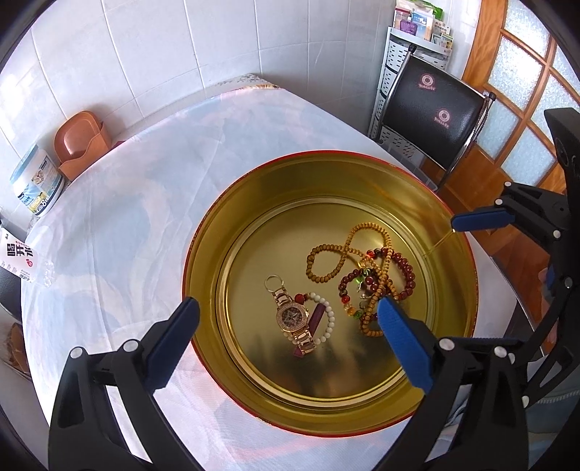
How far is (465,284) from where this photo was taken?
0.166 m

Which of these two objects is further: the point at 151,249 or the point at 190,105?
the point at 190,105

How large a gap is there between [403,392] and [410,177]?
0.721 feet

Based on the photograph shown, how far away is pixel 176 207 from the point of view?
11.81 inches

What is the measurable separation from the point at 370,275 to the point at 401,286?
0.046 m

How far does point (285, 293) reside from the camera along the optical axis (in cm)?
23.3

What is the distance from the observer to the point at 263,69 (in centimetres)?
56.9

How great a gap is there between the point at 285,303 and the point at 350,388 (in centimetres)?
11.5

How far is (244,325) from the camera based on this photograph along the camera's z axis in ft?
0.717

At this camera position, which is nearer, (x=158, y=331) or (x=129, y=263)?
(x=158, y=331)

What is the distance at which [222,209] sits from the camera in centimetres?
20.4

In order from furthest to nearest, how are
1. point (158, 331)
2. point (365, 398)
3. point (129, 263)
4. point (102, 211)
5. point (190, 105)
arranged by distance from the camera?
point (190, 105), point (102, 211), point (129, 263), point (365, 398), point (158, 331)

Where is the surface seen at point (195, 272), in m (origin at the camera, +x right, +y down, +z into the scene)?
(-0.079, 0.030, 0.178)

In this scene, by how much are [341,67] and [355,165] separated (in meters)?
0.808

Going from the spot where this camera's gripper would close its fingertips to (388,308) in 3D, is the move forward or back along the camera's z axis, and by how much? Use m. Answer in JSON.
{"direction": "back", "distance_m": 0.034}

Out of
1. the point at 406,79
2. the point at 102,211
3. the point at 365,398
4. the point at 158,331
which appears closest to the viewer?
the point at 158,331

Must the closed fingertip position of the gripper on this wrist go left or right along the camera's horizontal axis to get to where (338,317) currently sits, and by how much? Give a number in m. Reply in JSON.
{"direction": "right", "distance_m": 0.054}

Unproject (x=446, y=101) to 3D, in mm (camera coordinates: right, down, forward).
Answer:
(548, -468, 508)

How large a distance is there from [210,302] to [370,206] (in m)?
0.229

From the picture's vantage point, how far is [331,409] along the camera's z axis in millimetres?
170

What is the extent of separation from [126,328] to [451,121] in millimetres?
984

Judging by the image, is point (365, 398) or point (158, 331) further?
point (365, 398)

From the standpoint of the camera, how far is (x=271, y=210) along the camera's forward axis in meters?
0.280

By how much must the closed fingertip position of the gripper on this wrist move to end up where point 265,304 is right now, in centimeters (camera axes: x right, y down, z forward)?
(-2.3, 3.7, 9.9)

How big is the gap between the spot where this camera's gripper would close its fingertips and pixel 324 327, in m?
0.110

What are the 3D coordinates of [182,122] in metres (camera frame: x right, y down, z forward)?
(-0.237, -0.260, 0.413)

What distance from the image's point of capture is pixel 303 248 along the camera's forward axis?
26.0cm
